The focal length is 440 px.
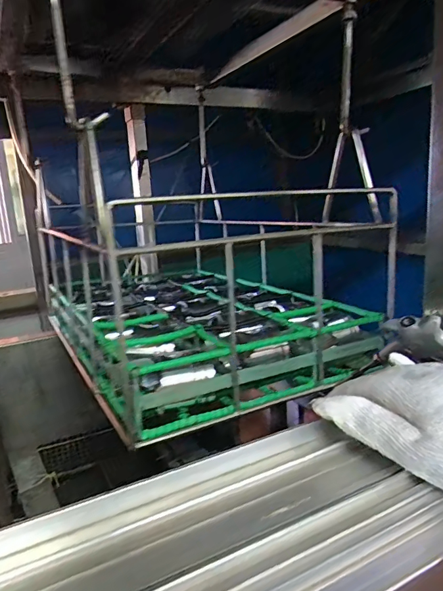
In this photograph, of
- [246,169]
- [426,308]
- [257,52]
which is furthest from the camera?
[246,169]

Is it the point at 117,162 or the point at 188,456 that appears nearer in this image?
the point at 188,456

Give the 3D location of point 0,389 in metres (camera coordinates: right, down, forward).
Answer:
(-0.682, 0.289, 1.354)

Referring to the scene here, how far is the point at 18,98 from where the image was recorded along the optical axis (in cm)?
110.5

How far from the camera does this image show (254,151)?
3.968ft

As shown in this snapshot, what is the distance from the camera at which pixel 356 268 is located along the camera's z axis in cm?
92.6

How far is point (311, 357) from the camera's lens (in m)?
0.72

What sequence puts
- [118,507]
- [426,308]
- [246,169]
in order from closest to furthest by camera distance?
[118,507], [426,308], [246,169]

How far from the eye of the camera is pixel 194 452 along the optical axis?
4.224 feet

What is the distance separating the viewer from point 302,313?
842mm

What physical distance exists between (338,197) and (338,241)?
0.377ft

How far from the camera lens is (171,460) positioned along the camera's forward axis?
1.28 metres

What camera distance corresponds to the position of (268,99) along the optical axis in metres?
1.10

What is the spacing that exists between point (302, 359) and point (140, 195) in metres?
1.08

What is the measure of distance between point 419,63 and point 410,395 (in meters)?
0.54

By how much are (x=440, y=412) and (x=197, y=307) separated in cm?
72.8

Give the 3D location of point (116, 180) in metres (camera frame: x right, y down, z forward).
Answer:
(-0.404, -0.439, 1.681)

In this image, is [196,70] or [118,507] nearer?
[118,507]

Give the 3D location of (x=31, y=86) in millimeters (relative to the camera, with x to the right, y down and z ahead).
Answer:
(-475, -521, 1095)

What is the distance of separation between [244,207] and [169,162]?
0.56 m

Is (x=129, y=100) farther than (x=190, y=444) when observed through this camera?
Yes

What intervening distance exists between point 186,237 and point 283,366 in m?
0.91

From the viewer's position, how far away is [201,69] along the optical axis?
4.169 ft
